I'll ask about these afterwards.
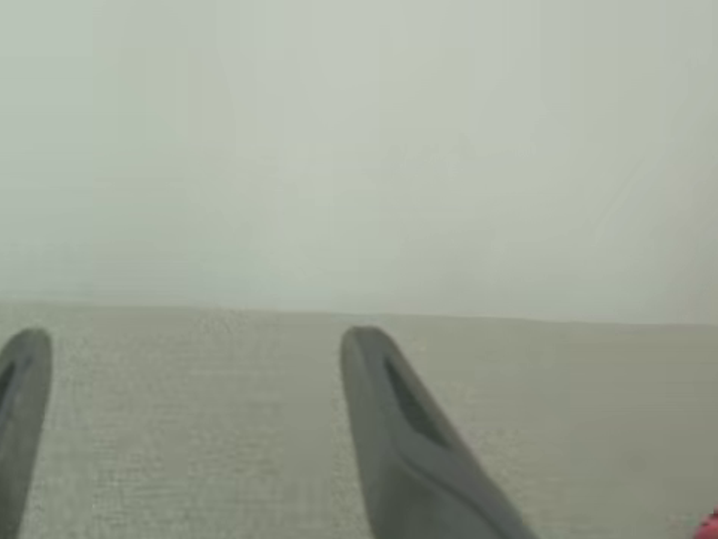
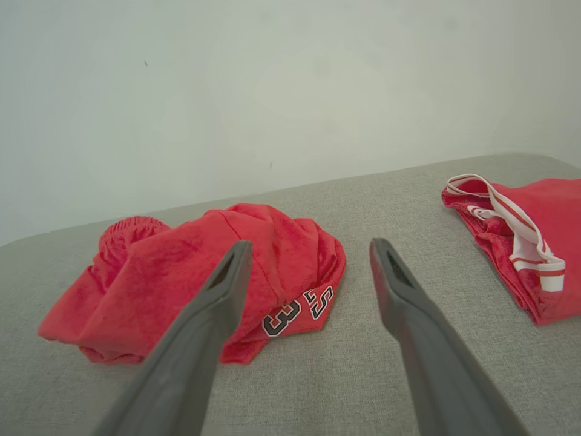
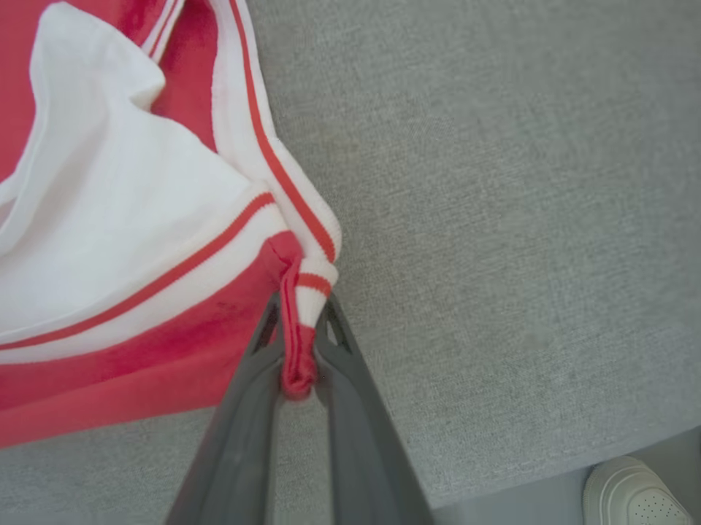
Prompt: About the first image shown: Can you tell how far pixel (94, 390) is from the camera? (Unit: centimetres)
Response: Approximately 26.6 cm

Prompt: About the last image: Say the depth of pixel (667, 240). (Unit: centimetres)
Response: Approximately 15.3 cm

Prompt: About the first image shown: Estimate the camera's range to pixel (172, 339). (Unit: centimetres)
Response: Approximately 32.8 cm

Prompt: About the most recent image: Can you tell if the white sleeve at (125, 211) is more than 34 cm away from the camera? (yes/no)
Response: No

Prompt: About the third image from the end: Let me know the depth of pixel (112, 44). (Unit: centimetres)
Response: Approximately 46.2 cm

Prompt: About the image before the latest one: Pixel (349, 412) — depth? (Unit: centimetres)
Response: Approximately 16.6 cm

